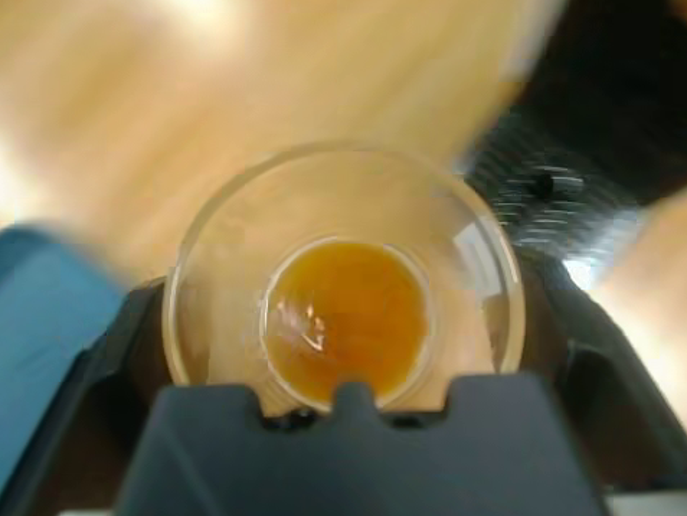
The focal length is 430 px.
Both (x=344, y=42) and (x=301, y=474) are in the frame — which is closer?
(x=301, y=474)

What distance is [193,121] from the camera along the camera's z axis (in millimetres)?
247

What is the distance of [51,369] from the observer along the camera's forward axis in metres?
0.221

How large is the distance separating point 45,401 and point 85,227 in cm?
9.5

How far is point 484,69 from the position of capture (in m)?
0.244

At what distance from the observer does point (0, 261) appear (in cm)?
23.3

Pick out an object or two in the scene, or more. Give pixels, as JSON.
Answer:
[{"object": "small clear glass", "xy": [344, 260]}]

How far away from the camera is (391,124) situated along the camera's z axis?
240mm

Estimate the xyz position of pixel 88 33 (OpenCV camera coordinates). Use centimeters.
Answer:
(-14.8, -13.0, 26.0)

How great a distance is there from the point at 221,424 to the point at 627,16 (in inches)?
6.29

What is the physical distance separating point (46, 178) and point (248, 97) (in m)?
0.122

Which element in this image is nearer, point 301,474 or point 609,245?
point 301,474

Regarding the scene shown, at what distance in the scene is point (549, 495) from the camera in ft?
0.139

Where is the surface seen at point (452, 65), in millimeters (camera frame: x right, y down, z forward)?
(60, -106, 245)

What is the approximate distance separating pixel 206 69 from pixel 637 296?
262 mm

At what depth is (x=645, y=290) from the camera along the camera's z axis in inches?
8.52

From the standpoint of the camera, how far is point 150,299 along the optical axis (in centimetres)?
9.9
